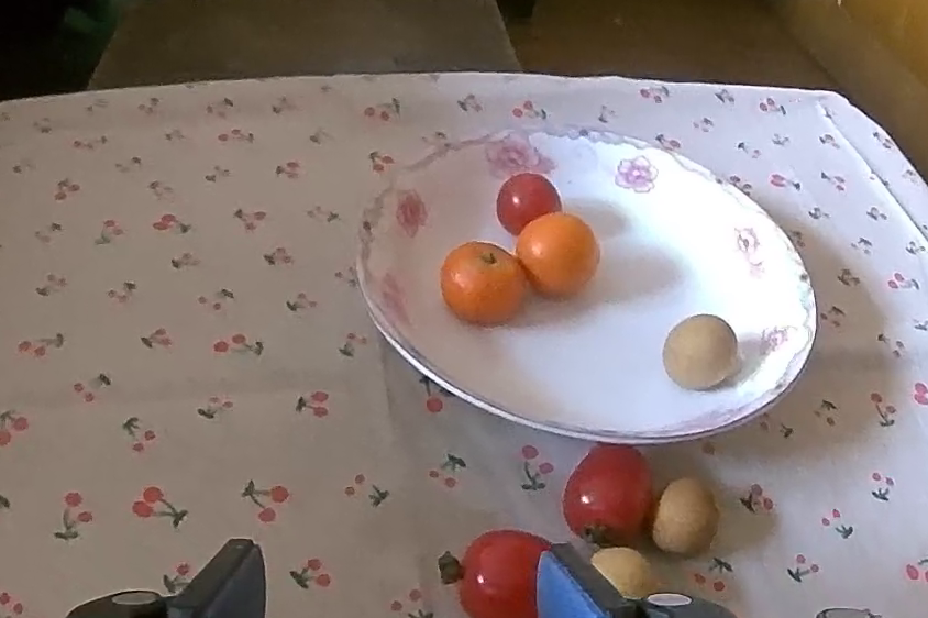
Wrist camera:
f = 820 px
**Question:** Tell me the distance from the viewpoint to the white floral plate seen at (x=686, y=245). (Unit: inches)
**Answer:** 13.8 in

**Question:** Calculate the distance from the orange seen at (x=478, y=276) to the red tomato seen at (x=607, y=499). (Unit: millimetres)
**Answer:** 100 mm

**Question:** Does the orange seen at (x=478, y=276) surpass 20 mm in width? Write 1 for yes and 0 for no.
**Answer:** 1

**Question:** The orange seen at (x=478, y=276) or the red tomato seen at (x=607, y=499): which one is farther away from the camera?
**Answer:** the orange

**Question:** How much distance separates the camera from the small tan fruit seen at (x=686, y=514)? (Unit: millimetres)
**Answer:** 250 mm

